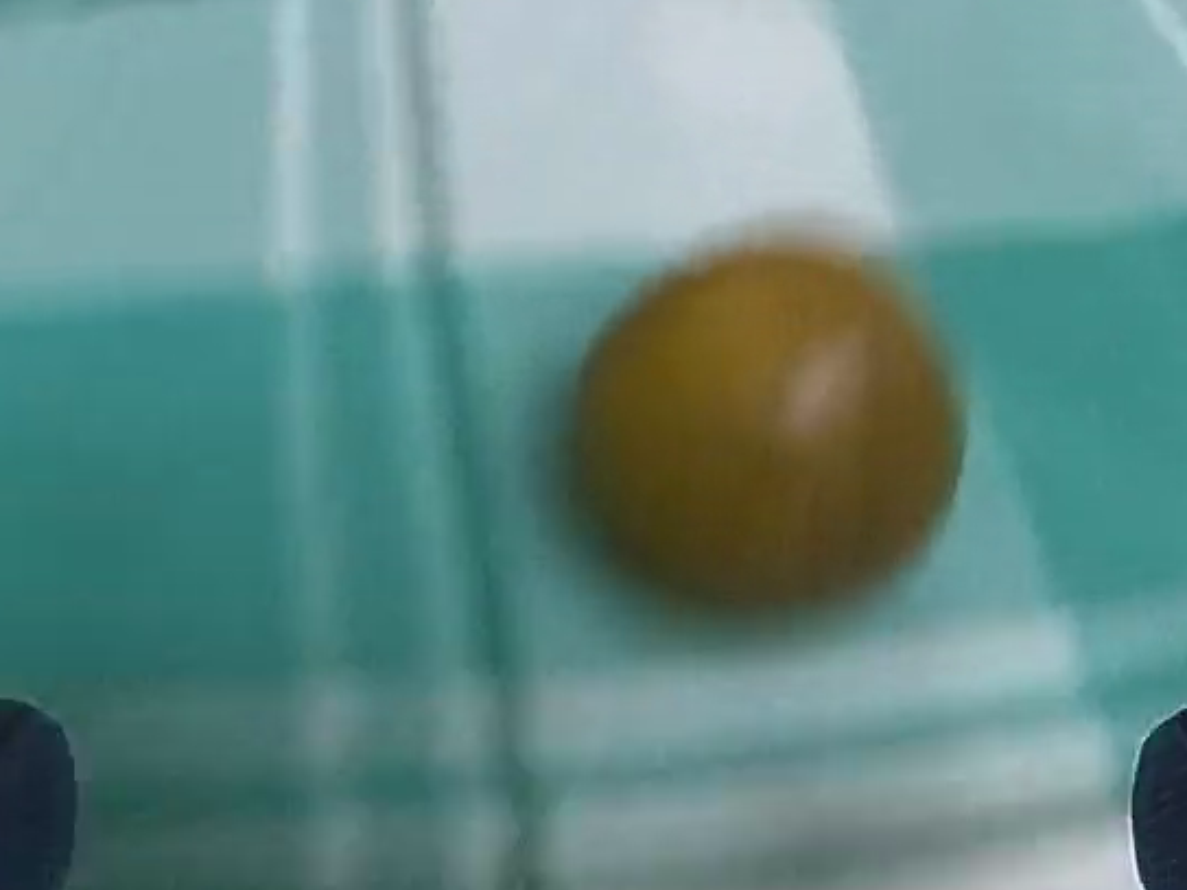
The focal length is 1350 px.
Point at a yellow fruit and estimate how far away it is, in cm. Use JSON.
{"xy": [768, 436], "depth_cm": 14.6}
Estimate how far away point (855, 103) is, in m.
0.234
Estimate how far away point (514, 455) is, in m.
0.184
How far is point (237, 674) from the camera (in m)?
0.161
